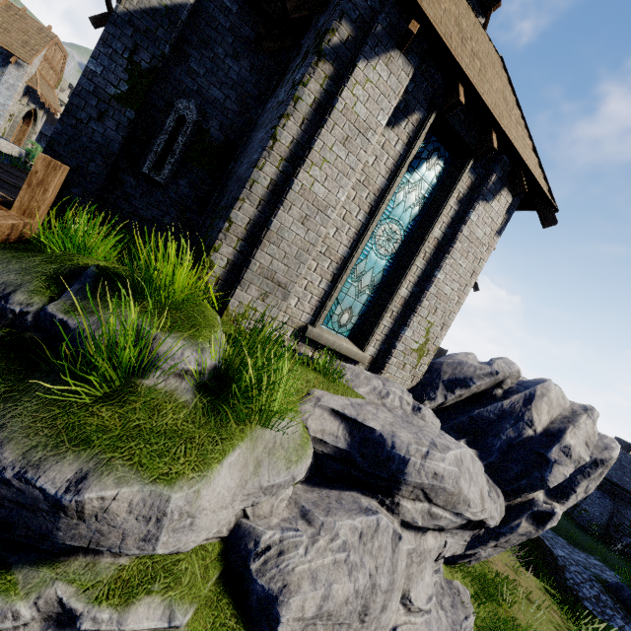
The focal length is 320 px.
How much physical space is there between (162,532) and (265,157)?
16.4ft

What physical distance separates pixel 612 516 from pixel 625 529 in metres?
0.99

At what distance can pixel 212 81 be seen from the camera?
700 cm

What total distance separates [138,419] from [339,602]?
9.37 ft

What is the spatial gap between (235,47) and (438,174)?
5.30m

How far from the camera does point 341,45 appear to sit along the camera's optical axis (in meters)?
5.10

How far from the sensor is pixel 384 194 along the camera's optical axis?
20.2 feet

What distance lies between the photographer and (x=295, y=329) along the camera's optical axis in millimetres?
6172

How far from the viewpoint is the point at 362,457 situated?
4.70 meters

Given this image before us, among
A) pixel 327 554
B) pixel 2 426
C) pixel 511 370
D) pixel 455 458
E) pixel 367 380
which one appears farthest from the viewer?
pixel 511 370

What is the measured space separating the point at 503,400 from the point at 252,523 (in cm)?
705

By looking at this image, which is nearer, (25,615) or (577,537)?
(25,615)

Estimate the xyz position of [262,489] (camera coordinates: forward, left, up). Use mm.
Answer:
(3229, 540, -1781)

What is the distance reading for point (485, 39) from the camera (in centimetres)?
772

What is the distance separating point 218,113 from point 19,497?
25.3ft

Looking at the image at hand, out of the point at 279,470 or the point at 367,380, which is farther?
the point at 367,380

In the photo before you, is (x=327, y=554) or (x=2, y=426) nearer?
(x=2, y=426)

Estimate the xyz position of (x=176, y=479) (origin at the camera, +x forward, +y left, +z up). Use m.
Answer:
(2.45, 1.07, -1.27)

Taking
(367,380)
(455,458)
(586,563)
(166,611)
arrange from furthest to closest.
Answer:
(586,563) → (367,380) → (455,458) → (166,611)

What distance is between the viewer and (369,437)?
4820 millimetres

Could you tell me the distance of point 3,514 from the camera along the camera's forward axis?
228 centimetres

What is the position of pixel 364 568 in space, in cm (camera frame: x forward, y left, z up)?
(364, -56, -292)

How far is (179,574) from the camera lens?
300cm
